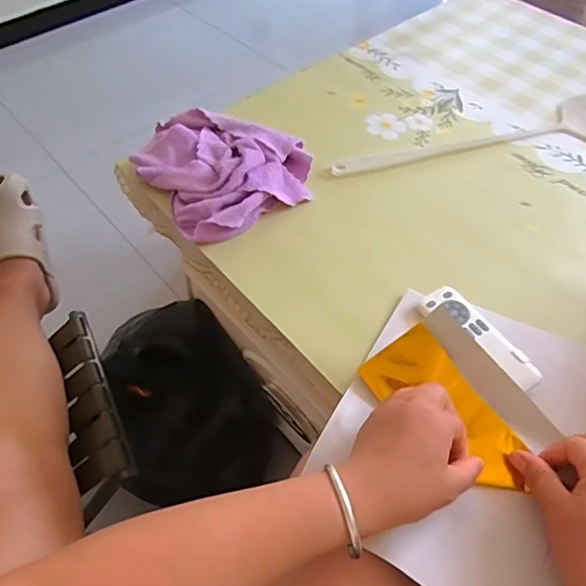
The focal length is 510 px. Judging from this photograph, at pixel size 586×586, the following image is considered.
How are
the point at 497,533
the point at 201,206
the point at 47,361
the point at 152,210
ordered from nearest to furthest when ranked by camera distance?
the point at 497,533
the point at 201,206
the point at 152,210
the point at 47,361

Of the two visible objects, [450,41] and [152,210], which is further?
[450,41]

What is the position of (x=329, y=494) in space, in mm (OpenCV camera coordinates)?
(24, 136, 341)

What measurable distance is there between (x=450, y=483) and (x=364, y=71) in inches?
25.44

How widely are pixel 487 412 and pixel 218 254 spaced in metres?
0.320

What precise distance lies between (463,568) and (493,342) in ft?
0.646

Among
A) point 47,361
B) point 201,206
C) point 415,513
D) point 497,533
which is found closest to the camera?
point 415,513

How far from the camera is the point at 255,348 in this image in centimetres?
76.8

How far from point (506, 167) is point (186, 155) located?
407 millimetres

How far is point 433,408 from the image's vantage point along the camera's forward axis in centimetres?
37.4

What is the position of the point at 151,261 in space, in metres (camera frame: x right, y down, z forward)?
(-0.334, -0.074, 1.195)

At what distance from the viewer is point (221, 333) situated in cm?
82.3

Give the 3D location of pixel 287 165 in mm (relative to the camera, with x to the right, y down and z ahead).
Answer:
(-7, -162, 642)

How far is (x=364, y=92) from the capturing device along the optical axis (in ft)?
2.495

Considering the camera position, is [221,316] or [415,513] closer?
[415,513]

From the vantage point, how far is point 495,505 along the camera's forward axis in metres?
0.400

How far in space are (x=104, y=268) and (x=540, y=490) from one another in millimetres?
1352

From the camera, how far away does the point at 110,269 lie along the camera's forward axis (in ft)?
4.890

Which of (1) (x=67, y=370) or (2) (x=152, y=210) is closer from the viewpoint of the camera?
(2) (x=152, y=210)

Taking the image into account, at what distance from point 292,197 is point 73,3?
2.123 metres

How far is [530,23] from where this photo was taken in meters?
0.872

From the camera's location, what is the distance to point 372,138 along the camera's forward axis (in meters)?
0.687

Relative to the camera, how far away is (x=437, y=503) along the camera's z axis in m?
0.358
